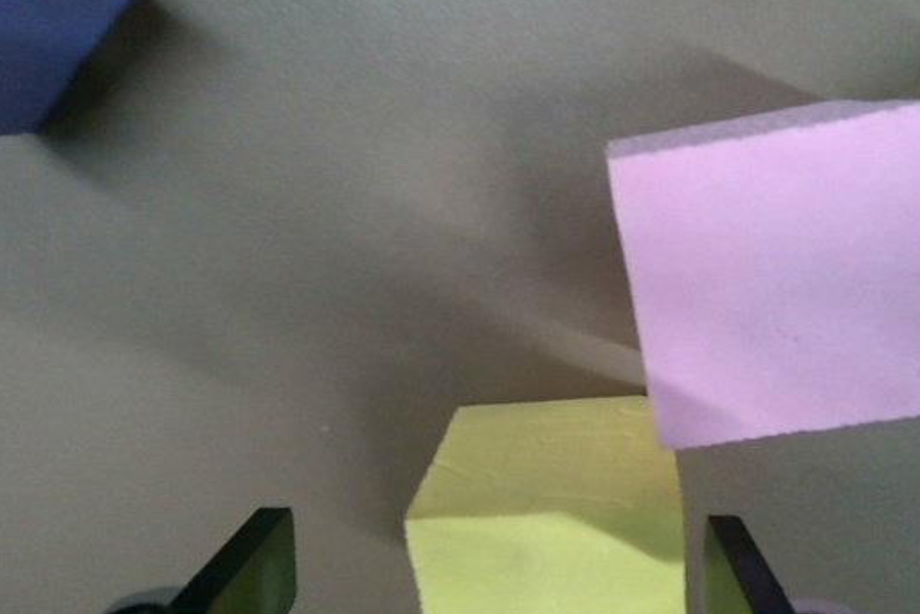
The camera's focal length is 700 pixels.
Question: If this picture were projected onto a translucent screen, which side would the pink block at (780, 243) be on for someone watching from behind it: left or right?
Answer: left

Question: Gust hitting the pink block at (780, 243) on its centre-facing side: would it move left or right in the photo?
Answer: right

